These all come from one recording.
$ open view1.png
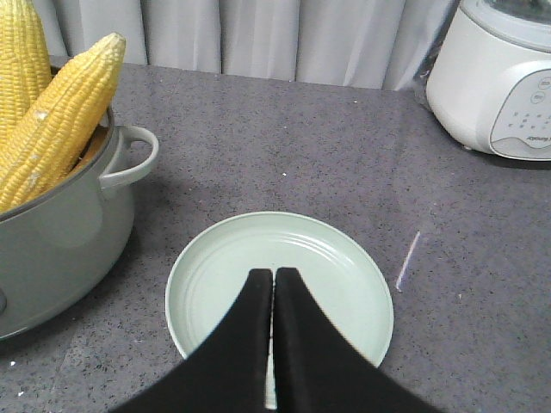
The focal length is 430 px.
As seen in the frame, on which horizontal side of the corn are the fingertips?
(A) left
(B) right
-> B
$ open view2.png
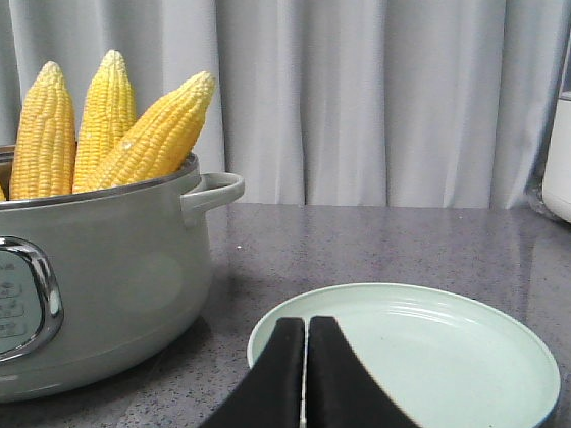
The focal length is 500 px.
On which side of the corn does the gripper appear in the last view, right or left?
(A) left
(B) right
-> B
